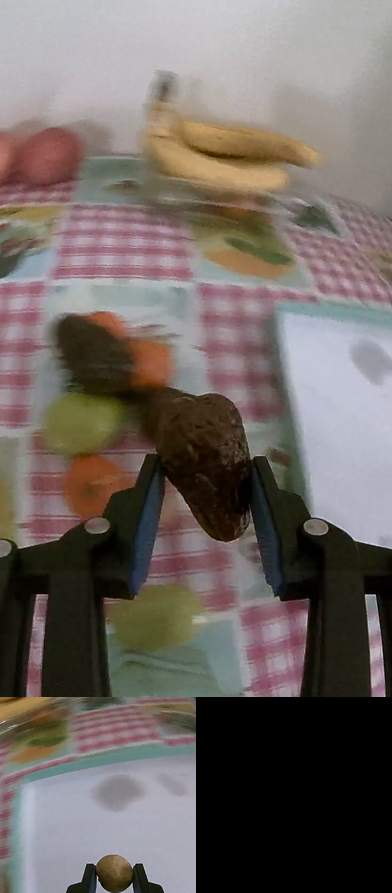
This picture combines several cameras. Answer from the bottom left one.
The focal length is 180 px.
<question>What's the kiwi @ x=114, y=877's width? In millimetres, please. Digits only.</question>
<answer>21</answer>
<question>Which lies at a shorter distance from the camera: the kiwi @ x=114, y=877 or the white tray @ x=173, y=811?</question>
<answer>kiwi</answer>
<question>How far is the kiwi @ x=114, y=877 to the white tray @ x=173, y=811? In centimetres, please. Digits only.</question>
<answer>12.3</answer>
